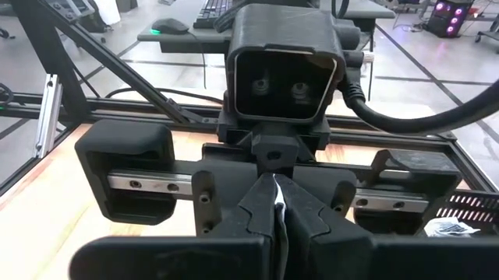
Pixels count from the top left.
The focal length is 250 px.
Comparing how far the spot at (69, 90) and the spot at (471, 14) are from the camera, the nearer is the spot at (69, 90).
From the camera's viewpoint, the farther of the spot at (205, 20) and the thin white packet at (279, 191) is the spot at (205, 20).
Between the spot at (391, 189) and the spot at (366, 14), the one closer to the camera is the spot at (391, 189).
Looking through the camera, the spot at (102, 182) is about 0.13 metres away.
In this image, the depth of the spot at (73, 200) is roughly 0.37 metres.
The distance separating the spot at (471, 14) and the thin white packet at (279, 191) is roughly 5.69 metres.
